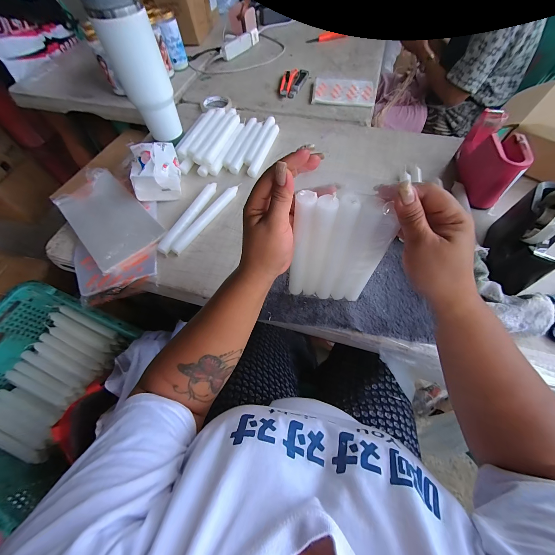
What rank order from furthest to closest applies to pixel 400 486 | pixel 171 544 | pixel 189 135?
1. pixel 189 135
2. pixel 400 486
3. pixel 171 544

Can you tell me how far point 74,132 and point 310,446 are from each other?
157.8cm

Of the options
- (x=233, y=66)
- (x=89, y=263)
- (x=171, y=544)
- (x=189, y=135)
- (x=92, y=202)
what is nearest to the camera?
(x=171, y=544)

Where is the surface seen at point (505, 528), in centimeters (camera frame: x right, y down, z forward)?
(17.1, 18.9, 18.2)

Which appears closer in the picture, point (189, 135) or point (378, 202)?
point (378, 202)

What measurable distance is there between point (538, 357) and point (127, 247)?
0.688 meters

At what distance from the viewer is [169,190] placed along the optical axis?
20.39 inches

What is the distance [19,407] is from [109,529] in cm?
72.8

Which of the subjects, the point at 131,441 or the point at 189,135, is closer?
the point at 131,441

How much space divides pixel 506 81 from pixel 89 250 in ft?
4.472

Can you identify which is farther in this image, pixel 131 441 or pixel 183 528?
pixel 131 441

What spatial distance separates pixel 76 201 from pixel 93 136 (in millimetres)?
1143

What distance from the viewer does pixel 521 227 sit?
1.259ft

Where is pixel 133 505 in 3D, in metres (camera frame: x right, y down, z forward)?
(-0.100, 0.159, 0.169)

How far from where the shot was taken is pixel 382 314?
0.394 meters

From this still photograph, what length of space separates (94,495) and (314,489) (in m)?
0.162

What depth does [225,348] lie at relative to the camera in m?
0.279

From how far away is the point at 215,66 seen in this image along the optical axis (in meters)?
0.894

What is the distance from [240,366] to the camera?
19.95 inches

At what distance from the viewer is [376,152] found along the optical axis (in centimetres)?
60.6

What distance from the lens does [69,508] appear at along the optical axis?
0.163m

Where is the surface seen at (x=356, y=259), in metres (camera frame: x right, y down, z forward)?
(0.100, -0.023, 0.307)

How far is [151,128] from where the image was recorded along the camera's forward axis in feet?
1.937
